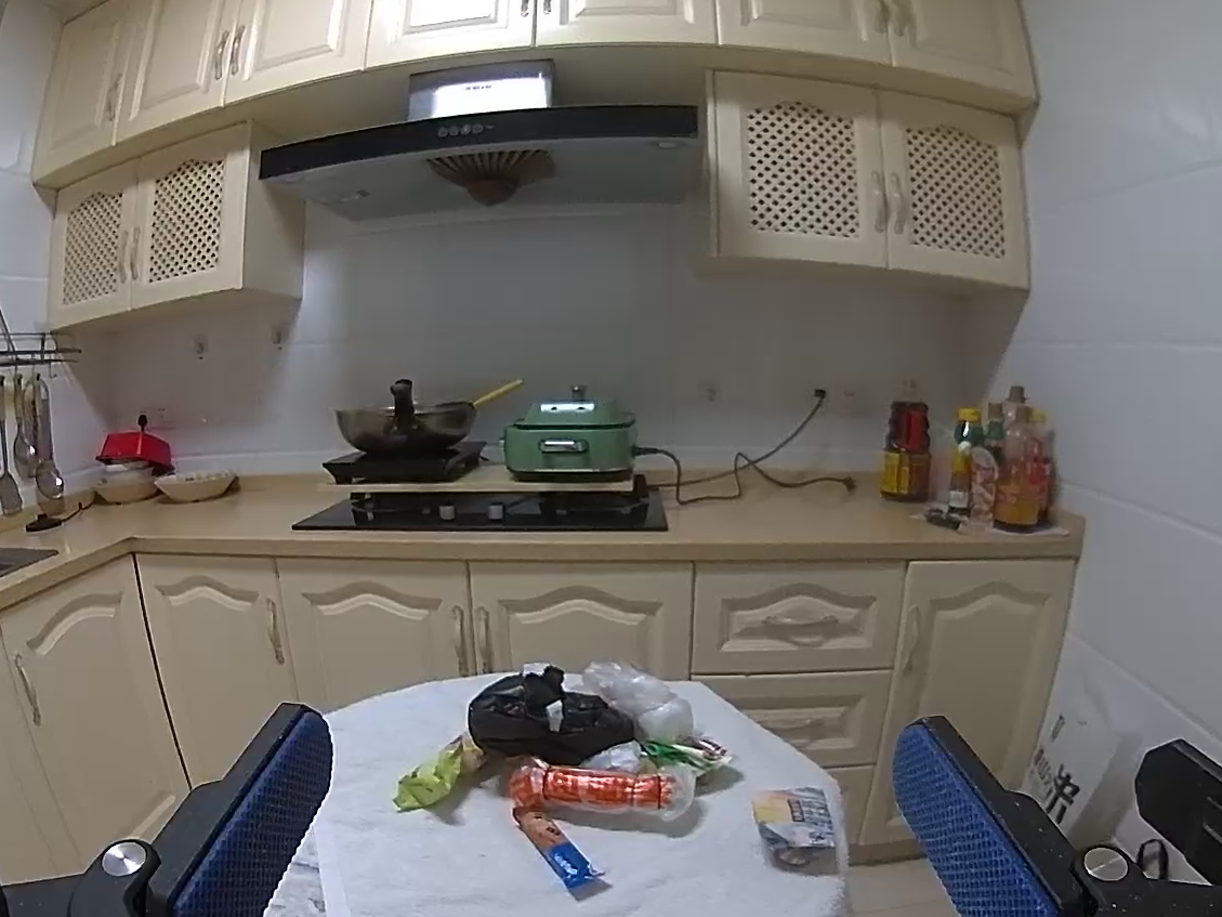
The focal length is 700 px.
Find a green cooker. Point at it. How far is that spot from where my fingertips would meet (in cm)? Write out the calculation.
Where the fingertips would meet: at (602, 707), depth ≈ 13.1 cm
Green cooker: at (580, 437), depth ≈ 124.6 cm
Ahead = object depth - fingertip depth = 124.6 - 13.1 = 111.5 cm
Right of the fingertips ≈ -4.2 cm
Down from the fingertips ≈ -19.2 cm
Straight-line distance = sqrt(ahead^2 + right^2 + down^2) = sqrt(111.5^2 + (-4.2)^2 + (-19.2)^2) = 113.2 cm
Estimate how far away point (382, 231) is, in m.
1.607
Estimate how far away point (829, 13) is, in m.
1.061
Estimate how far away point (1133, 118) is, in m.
0.775
